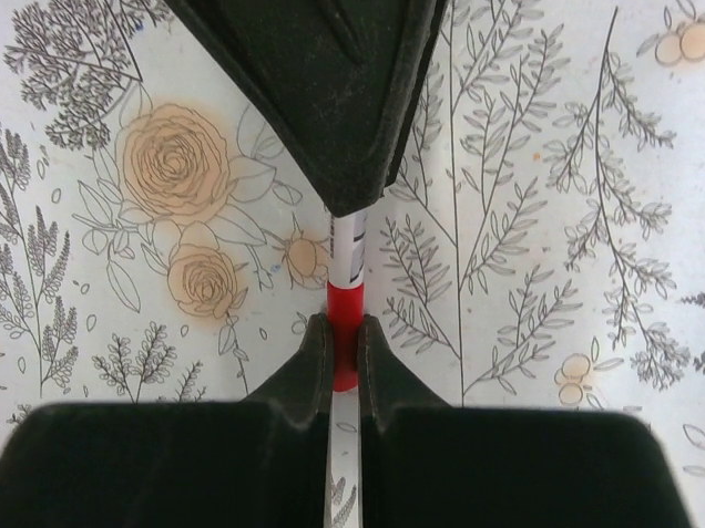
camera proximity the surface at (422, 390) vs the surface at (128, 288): surface at (422, 390)
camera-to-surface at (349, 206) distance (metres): 0.103
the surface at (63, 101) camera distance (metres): 0.146
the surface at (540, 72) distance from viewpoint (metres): 0.131
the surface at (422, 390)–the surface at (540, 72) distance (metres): 0.103
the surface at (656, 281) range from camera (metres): 0.140
